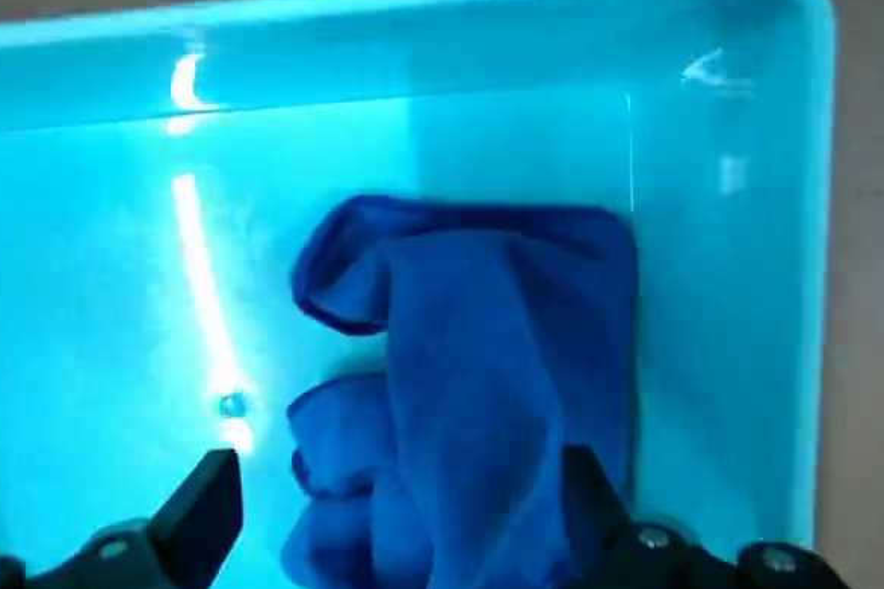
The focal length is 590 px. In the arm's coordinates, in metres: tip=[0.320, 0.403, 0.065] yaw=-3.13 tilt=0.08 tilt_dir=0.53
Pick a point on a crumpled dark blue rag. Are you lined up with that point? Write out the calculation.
Crumpled dark blue rag: pixel (473, 385)
Where the gripper would land: (413, 428)
Gap right in the image: about 0.017 m
Gap up in the image: about 0.014 m
Image right, in the arm's axes = (cos(yaw), sin(yaw)) = (cos(-3.13), sin(-3.13)) = (-1.000, -0.012)
Image up, in the arm's axes = (-sin(yaw), cos(yaw)) = (0.012, -1.000)
Move = gap right * image right + gap up * image up = 0.017 * (-1.000, -0.012) + 0.014 * (0.012, -1.000) = (-0.017, -0.014) m
New position = tip + move = (0.320, 0.403) + (-0.017, -0.014) = (0.303, 0.389) m
Length of the move = sqrt((-0.017)^2 + (-0.014)^2) = 0.022 m
Lined up (within 0.02 m)? 0.022 >= 0.02, so no
